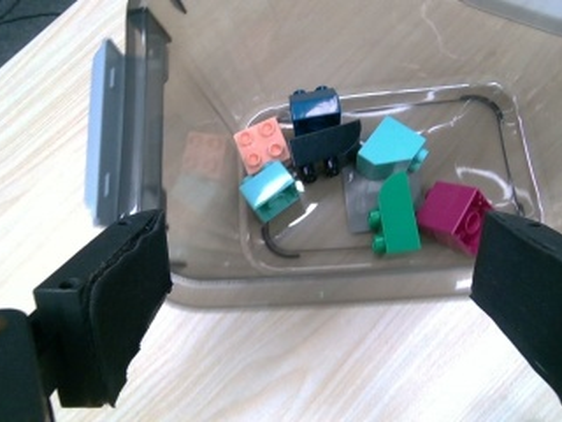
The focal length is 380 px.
(1) How far into the scene is the dark blue brick seen at column 315, row 108, counting from the camera?
Solution: Roughly 24.7 centimeters
(2) Check: the salmon brick seen at column 264, row 143 nearer than 40 centimeters to camera? Return a boolean.
Solution: True
(3) Less than 40 centimeters between the lens and the surface at column 517, row 122? Return a boolean.
Solution: True
